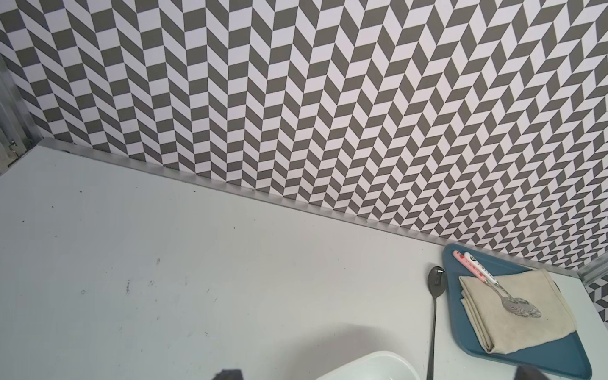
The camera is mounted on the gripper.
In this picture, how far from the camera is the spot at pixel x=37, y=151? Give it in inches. Approximately 20.3 inches.
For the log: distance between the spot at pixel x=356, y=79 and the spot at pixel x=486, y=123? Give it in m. That's roughly 0.219 meters.
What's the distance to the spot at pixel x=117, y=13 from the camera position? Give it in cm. The depth is 39.8 centimeters.
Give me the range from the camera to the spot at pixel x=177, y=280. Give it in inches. It's 16.5 inches away.
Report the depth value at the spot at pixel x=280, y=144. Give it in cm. The depth is 48.6 centimeters.
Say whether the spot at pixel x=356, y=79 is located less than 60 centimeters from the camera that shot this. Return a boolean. True
